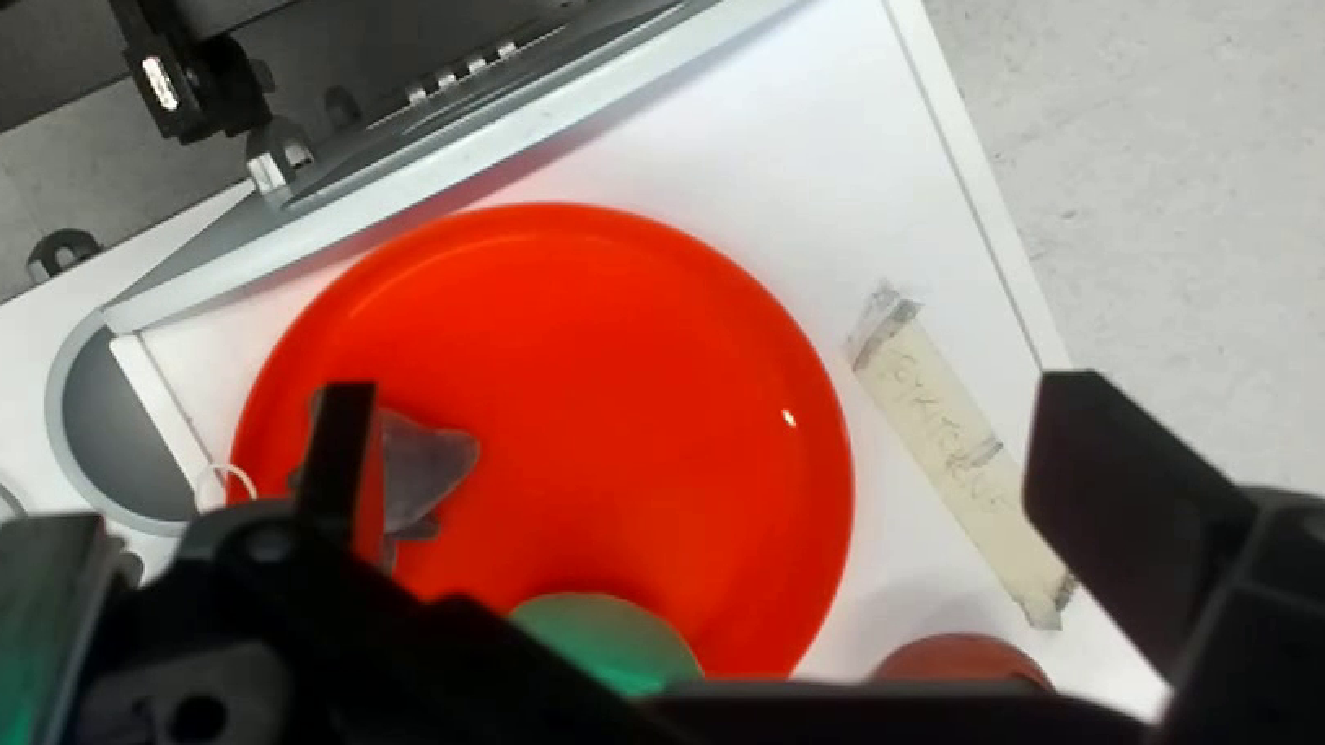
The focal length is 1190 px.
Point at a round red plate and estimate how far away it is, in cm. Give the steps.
Pixel: (550, 327)
Opposite edges: (282, 339), (851, 493)
Span in the image = √((851 - 282)² + (493 - 339)²) = 589 px
Physical span ≈ 17.3 cm
Distance = focal length × physical span / span in the image = 1190 × 17.3 / 589 = 35.0 cm
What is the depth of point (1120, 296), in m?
1.208
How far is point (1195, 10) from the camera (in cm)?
114.8
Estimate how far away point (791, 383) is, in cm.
34.8
